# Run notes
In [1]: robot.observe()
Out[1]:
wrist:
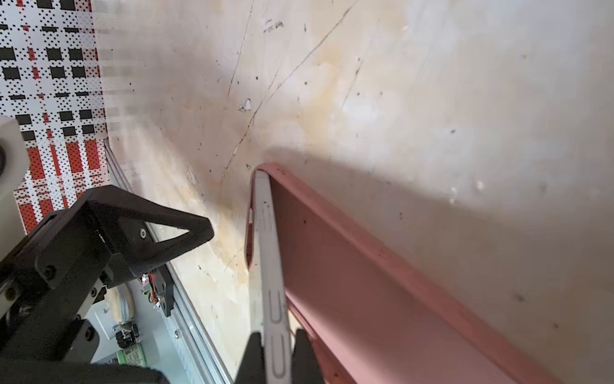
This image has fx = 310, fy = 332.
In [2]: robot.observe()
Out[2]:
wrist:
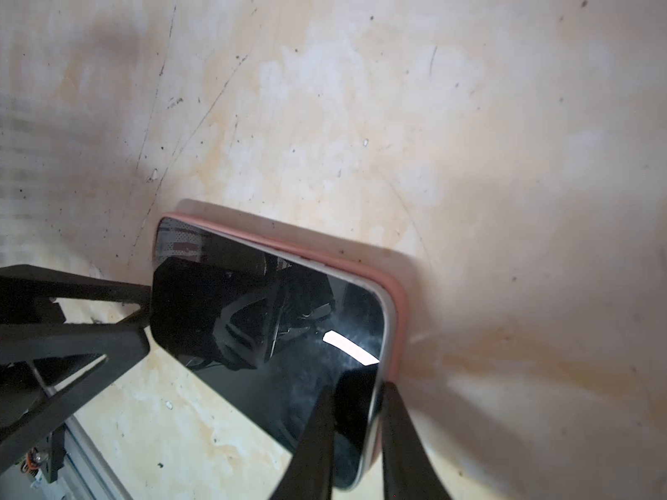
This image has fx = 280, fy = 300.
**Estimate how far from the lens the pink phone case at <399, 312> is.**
roughly 10.0 cm

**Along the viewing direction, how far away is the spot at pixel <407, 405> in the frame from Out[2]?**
roughly 10.3 cm

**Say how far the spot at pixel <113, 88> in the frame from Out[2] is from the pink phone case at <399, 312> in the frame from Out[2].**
roughly 24.4 cm

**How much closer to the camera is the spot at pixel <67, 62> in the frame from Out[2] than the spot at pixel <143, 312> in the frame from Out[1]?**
36.4 cm

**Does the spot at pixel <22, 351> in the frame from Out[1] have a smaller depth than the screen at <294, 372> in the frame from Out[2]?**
no

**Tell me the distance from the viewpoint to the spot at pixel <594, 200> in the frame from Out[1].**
roughly 7.6 cm

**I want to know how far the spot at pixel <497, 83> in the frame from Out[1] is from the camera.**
roughly 8.4 cm

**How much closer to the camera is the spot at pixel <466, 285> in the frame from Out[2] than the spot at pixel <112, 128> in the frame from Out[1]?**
43.0 cm

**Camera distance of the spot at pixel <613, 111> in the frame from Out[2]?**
roughly 6.5 cm

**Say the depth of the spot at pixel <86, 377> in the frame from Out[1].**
roughly 11.4 cm

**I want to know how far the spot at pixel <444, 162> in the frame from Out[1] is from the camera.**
roughly 9.8 cm

